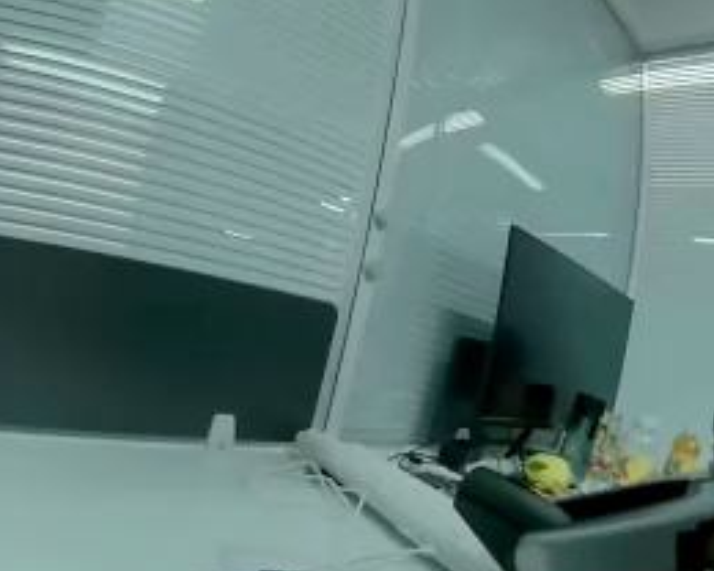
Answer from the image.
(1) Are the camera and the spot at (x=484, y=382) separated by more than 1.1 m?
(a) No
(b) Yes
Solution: (a)
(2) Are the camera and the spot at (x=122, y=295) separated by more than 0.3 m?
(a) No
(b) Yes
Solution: (b)
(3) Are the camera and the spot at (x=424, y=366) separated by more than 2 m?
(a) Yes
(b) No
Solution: (b)
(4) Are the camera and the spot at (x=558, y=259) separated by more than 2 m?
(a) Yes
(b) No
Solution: (b)
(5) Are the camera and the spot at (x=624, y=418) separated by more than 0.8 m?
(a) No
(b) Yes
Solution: (b)
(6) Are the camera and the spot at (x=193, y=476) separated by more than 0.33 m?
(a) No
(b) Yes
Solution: (b)
